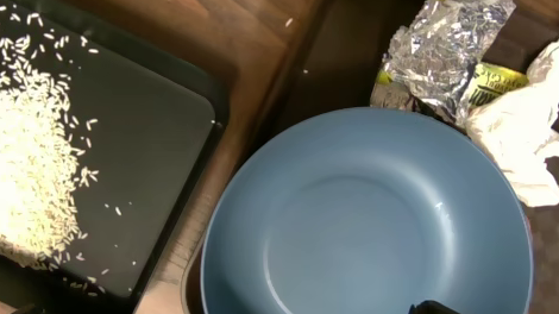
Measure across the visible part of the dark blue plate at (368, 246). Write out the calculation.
Real size ~ 19.9 cm
Opposite edges: (201, 253), (532, 253)
Size in pixels = 532 - 201 = 331 px
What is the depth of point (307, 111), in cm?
27.4
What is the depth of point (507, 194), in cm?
22.9
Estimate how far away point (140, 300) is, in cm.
27.1
